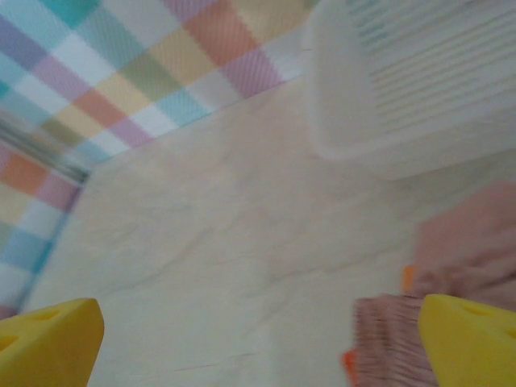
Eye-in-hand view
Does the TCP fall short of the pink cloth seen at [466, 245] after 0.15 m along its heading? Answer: Nope.
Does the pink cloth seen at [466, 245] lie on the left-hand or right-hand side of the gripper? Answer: right
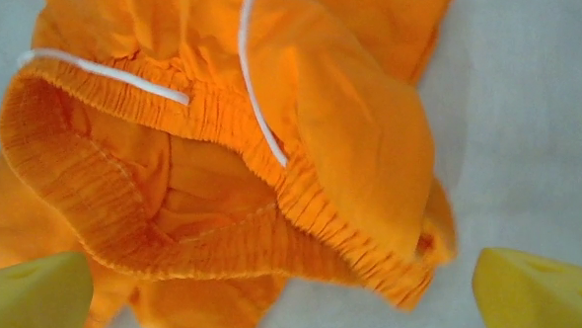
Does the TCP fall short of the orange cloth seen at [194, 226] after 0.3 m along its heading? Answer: Nope.
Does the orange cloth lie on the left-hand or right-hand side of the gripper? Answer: left
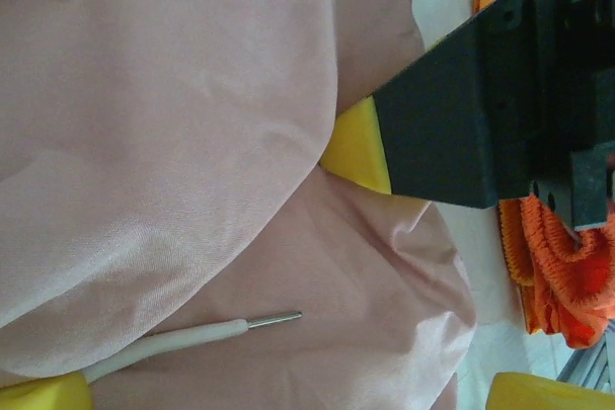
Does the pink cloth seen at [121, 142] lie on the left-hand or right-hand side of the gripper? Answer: left
